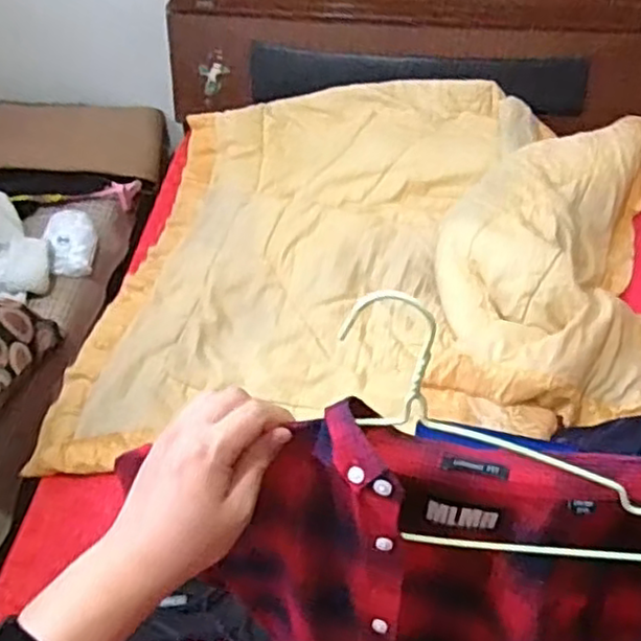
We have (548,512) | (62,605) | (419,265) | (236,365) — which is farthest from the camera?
(419,265)

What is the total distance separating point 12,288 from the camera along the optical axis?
1.849m

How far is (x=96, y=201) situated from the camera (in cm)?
219.4

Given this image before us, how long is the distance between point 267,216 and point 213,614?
0.995m

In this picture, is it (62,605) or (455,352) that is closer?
(62,605)

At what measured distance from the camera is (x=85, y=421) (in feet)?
4.790

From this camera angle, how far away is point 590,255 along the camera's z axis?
1735 mm

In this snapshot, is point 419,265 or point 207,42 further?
point 207,42

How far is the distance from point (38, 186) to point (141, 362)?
115.4 cm

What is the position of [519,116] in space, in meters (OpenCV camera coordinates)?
(0.580, -0.593, 2.063)

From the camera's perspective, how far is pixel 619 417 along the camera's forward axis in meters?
1.438

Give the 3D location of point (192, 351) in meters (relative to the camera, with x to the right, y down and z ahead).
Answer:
(-0.276, 0.070, 1.574)

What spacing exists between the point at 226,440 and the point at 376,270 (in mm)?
1325

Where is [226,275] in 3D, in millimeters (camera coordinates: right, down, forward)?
(-222, -105, 1723)

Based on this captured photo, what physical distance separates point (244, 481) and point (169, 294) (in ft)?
4.155

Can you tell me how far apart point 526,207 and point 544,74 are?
0.752m

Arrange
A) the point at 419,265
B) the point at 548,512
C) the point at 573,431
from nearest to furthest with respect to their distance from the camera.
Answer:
the point at 548,512, the point at 573,431, the point at 419,265

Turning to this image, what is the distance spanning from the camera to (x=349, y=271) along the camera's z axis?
174.5 cm

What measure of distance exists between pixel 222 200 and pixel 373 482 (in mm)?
1529

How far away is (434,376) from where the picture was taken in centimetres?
147.6

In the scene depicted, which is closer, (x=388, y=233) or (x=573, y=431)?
(x=573, y=431)

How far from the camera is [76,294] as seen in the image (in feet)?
6.338

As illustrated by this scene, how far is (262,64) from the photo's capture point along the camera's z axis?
7.388 ft
